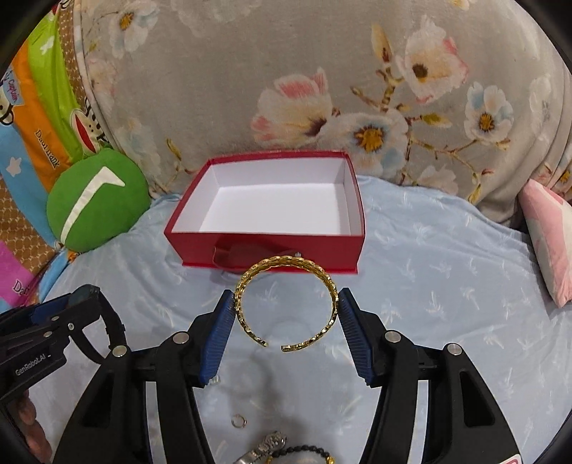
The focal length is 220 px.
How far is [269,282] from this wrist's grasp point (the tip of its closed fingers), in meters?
0.229

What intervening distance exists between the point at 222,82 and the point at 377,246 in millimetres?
453

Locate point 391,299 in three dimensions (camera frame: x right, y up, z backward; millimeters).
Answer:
(160, -91, -307)

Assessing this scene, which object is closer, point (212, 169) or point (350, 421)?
point (350, 421)

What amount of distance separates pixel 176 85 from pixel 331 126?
0.359 m

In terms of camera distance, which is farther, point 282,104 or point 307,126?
point 307,126

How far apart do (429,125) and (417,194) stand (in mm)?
167

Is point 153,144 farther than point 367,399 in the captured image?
Yes

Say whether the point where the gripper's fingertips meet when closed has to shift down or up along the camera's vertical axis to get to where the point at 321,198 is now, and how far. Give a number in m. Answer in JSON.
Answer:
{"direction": "up", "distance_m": 0.127}

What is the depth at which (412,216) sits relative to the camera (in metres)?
0.418

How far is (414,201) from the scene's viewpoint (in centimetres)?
43.8

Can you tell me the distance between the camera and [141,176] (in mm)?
552

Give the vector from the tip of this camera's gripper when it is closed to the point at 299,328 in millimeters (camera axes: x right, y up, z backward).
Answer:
(15, -84, -155)

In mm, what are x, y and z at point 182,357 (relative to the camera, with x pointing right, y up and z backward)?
(-39, -44, -68)

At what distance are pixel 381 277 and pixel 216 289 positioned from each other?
27.3cm

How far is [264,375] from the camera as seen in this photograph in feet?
0.761

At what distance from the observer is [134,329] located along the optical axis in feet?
0.904

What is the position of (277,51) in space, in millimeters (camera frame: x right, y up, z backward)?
(-19, 350, -299)

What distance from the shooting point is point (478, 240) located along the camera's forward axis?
1.204ft

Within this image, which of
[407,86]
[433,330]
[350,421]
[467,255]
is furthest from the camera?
[467,255]

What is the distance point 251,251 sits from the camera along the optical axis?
1.108ft

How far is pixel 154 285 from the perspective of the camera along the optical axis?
1.164ft

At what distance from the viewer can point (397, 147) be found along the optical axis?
428 mm

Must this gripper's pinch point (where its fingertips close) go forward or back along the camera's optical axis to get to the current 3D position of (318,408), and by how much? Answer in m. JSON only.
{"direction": "forward", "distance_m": 0.065}

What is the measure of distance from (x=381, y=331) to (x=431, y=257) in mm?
370

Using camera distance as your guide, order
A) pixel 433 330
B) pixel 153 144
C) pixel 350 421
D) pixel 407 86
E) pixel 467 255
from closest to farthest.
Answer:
pixel 350 421, pixel 433 330, pixel 407 86, pixel 467 255, pixel 153 144

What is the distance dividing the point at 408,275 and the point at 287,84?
41.9 cm
